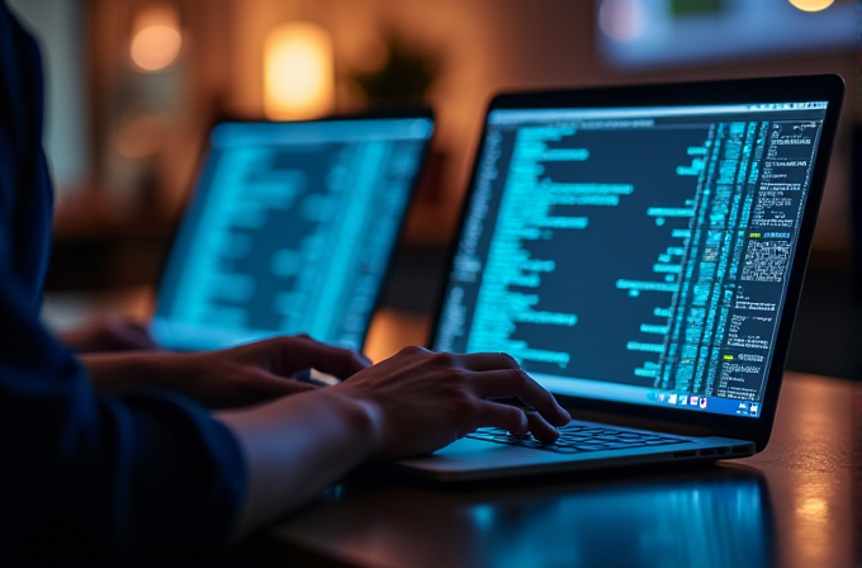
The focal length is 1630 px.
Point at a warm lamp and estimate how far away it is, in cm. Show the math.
Pixel: (298, 72)
Edge pixels: (297, 119), (299, 22)
Apparent size = √((299 − 297)² + (119 − 22)²) = 97 px
Actual size ≈ 24.9 cm
Distance from the camera = focal length × actual size / apparent size = 1630 × 24.9 / 97 = 418.4 cm
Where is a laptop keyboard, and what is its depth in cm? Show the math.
Pixel: (581, 439)
Edge pixels: (467, 436), (687, 439)
Apparent size = √((687 − 467)² + (439 − 436)²) = 220 px
Actual size ≈ 12.5 cm
Distance from the camera = focal length × actual size / apparent size = 1630 × 12.5 / 220 = 92.6 cm
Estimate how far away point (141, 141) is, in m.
5.36
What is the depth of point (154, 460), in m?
0.77
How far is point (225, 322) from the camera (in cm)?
136.7
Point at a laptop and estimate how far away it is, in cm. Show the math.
Pixel: (638, 265)
Edge pixels: (482, 478), (767, 79)
Apparent size = √((767 − 482)² + (478 − 79)²) = 490 px
Actual size ≈ 29.7 cm
Distance from the camera = focal length × actual size / apparent size = 1630 × 29.7 / 490 = 98.8 cm
